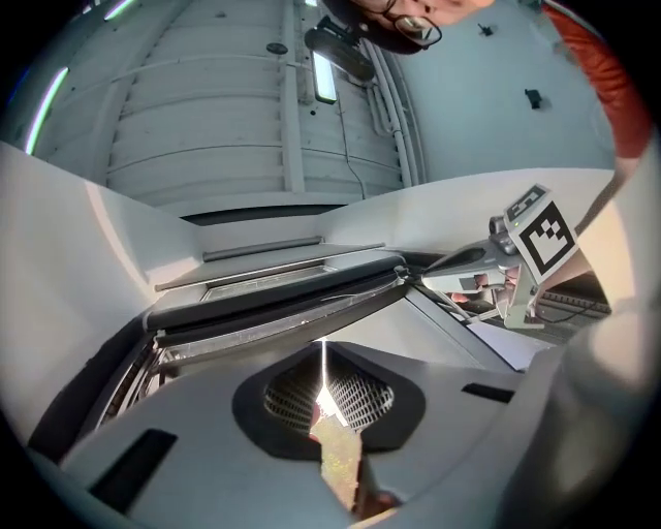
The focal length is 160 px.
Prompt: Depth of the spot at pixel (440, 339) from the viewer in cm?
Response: Looks like 35.5 cm.

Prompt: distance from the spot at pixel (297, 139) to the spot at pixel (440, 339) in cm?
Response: Around 163.3 cm, point to point.

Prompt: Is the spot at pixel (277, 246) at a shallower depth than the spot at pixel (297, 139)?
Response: Yep.

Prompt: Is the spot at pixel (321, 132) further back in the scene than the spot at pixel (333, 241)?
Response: Yep.

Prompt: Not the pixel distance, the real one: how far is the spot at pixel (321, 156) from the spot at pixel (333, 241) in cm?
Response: Close to 95.6 cm.

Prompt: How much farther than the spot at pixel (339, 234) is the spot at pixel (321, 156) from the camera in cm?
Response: Close to 39.5 cm.

